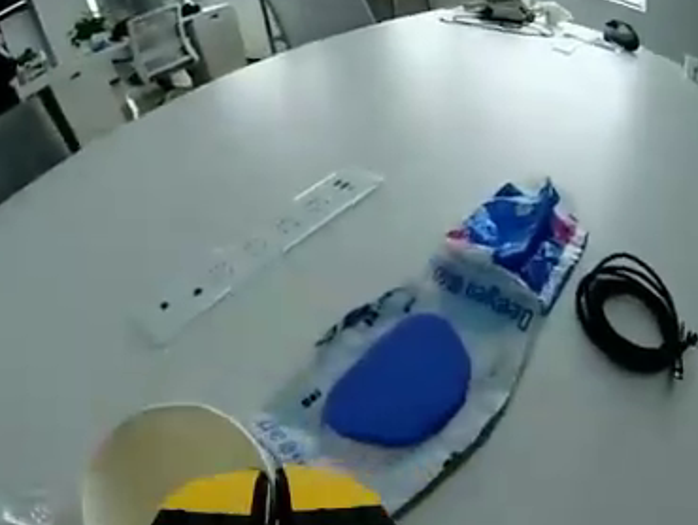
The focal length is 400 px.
In the real scene, the point at (x=4, y=286) and the point at (x=412, y=99) are separated by 26.3 inches, point to point.
The image puts the point at (x=470, y=210) at a depth of 15.4 inches.
In this photo, of the point at (x=466, y=374) and the point at (x=4, y=286), the one closer to the camera is the point at (x=466, y=374).
Straight-line distance, the point at (x=466, y=374) to the point at (x=521, y=446): 2.4 inches.
Comparing how far the point at (x=521, y=446) and the point at (x=412, y=99) are from the camera, the nearer is the point at (x=521, y=446).
The camera is separated from the point at (x=587, y=193) by 16.0 inches.
The 3D distance between the point at (x=587, y=193) and the point at (x=342, y=493) comes to 17.6 inches.
In camera coordinates, the point at (x=342, y=493) has a depth of 3.7 inches.
